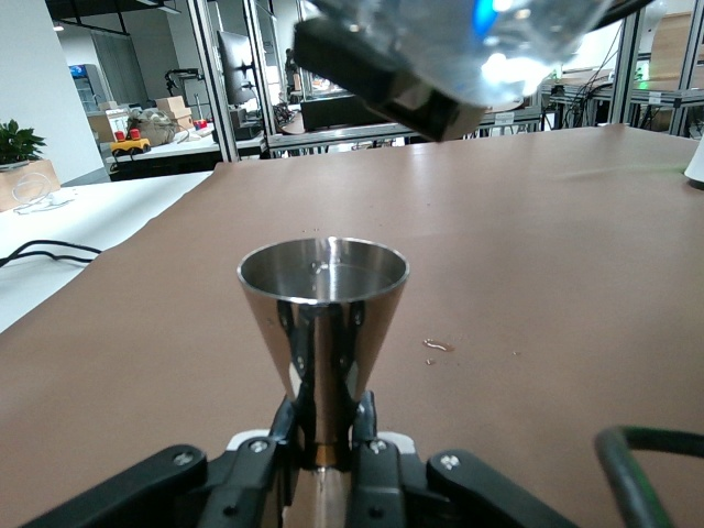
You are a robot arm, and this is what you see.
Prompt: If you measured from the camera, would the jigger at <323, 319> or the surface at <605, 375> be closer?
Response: the jigger at <323, 319>

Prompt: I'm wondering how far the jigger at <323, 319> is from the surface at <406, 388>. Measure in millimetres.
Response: 246 millimetres

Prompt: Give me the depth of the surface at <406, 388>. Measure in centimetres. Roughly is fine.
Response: 32 centimetres

